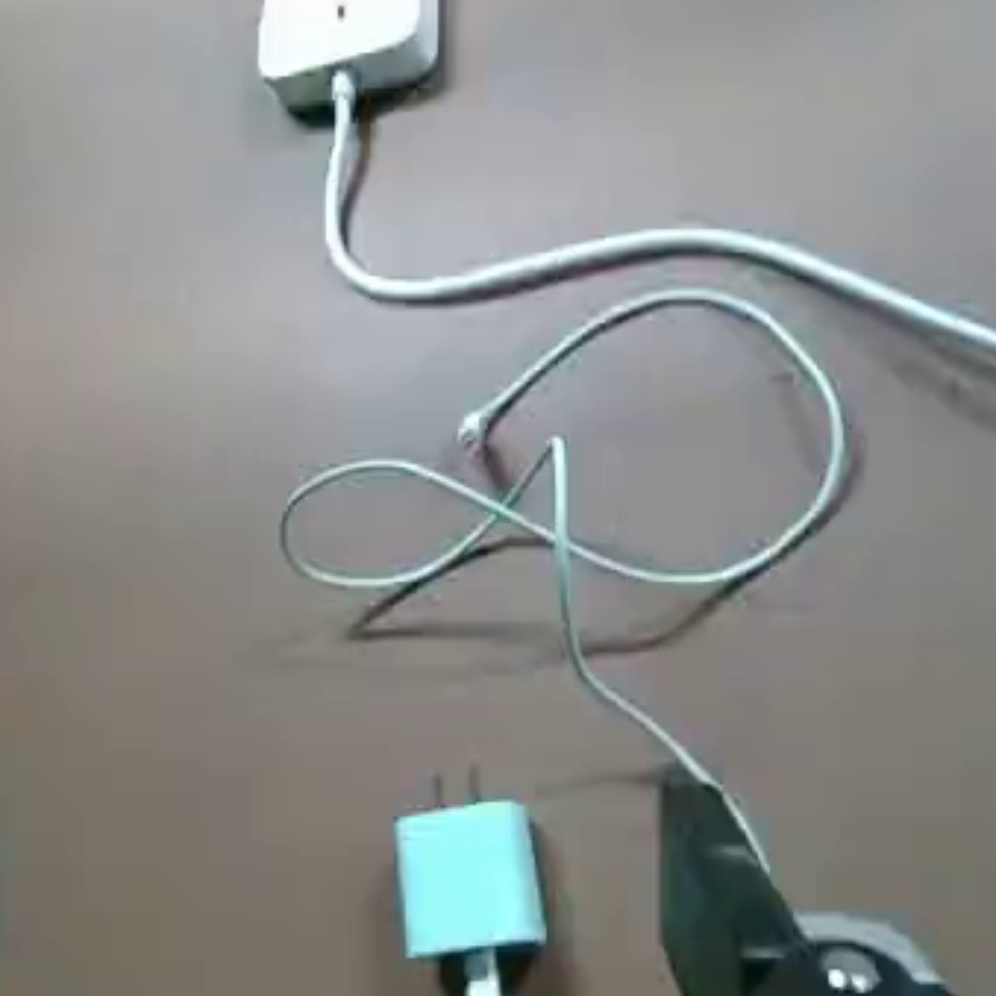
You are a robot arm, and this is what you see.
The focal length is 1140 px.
Relative to the gripper, how far over to the left or right is the small connector at 474,430, in inches?
right by 1.5 in
Along the gripper frame's vertical axis, how far is the small connector at 474,430 from where the gripper points, in inches?
up by 0.3 in
What's the forward offset of the small connector at 474,430 from the fingertips along the tool axis, in inches?
11.9 in
